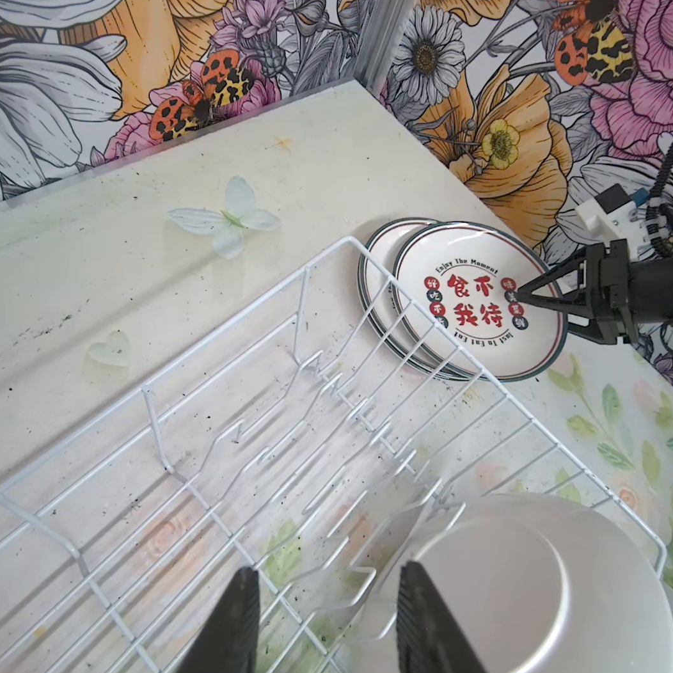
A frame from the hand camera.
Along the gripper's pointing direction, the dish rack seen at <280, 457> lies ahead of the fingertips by 24 cm.
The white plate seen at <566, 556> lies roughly 23 cm from the fingertips.
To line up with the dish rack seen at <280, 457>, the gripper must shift left.
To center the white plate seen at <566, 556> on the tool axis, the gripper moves 14 cm right and 13 cm down.
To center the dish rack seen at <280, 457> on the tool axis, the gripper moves 4 cm left and 16 cm down.
